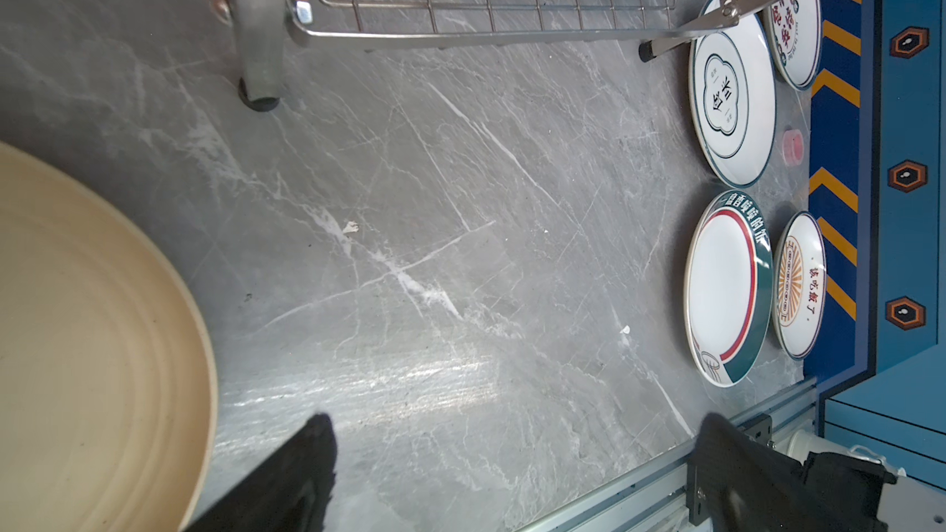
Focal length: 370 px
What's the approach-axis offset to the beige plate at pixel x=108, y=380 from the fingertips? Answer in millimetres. Approximately 47 millimetres.
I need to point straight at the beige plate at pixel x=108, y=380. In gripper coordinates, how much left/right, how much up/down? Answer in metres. Shift 0.161 metres left and 0.031 metres down.
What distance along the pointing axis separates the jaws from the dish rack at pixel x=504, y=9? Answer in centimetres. Around 22.6 centimetres forward.
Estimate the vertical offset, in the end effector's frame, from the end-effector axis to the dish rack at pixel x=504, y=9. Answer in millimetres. Go 96 millimetres up.
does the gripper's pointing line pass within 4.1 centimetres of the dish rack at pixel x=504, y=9 No
